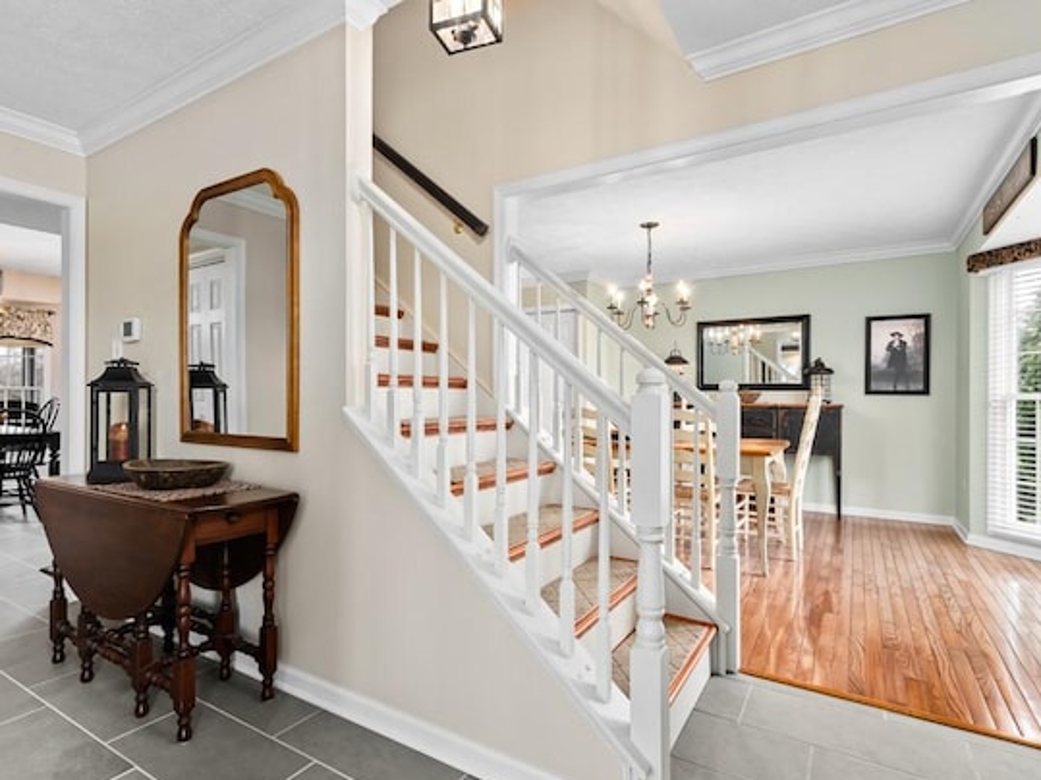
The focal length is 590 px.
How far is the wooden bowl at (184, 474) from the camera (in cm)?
205.6
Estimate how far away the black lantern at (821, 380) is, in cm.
545.7
